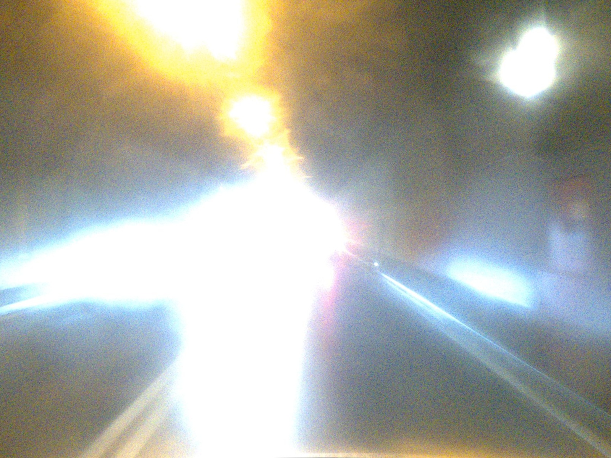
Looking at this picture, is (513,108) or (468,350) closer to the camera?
(468,350)

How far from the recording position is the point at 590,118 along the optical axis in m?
8.42

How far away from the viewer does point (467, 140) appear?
14.1 metres

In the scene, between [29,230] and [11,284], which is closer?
[11,284]

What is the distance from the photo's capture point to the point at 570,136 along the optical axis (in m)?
9.06

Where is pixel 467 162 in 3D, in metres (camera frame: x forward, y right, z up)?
(14.75, 3.91, 1.54)

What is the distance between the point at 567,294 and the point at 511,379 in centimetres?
290

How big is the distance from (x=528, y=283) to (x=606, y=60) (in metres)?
3.92

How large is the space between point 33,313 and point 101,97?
7.56 m

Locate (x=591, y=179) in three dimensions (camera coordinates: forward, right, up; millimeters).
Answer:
(8364, 3935, 645)

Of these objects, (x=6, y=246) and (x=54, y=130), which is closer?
(x=6, y=246)

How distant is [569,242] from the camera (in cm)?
915

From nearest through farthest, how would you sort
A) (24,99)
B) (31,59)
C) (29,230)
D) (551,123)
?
1. (551,123)
2. (31,59)
3. (24,99)
4. (29,230)

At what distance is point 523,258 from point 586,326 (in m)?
2.78

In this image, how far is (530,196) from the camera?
420 inches

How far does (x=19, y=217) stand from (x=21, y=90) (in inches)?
108

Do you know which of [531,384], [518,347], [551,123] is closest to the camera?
[531,384]

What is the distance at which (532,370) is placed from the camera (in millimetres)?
6521

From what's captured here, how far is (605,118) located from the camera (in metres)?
7.96

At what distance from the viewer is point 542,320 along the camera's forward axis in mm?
9051

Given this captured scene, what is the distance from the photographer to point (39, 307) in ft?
37.1

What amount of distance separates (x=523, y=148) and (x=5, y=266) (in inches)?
420

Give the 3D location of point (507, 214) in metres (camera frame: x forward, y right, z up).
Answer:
(11.79, 3.89, 0.27)
